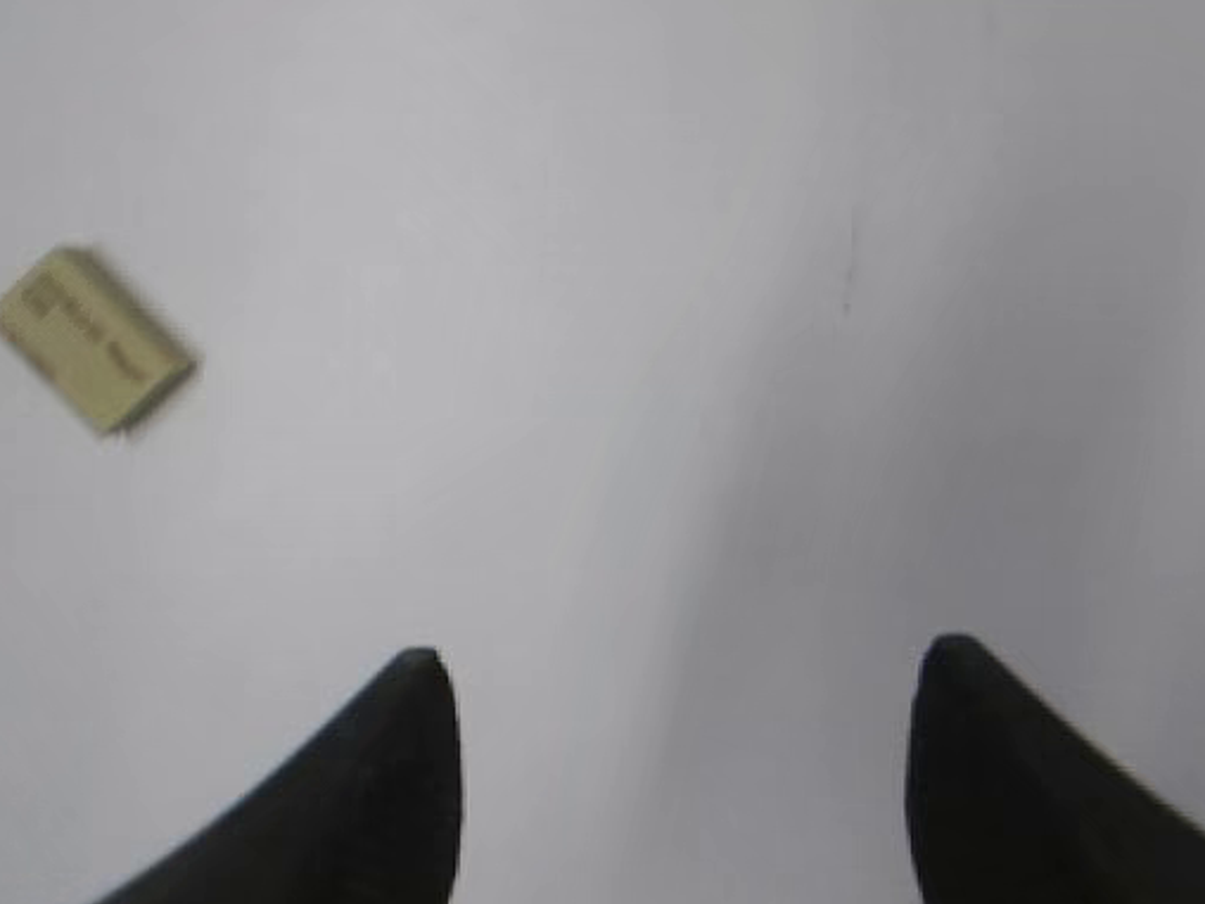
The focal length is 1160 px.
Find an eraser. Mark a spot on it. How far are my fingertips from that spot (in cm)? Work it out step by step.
Where the fingertips would meet: pixel (693, 732), depth ≈ 12.1 cm
Eraser: pixel (93, 342), depth ≈ 22.7 cm
Ahead = object depth − fingertip depth = 22.7 − 12.1 = 10.6 cm
Right of the fingertips ≈ -11.7 cm
Down from the fingertips ≈ -5.4 cm
Total distance = √(ahead² + right² + down²) = √(10.6² + (-11.7)² + (-5.4)²) = 16.7 cm
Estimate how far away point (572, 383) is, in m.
0.244
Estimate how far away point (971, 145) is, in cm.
24.0
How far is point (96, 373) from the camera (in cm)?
22.8
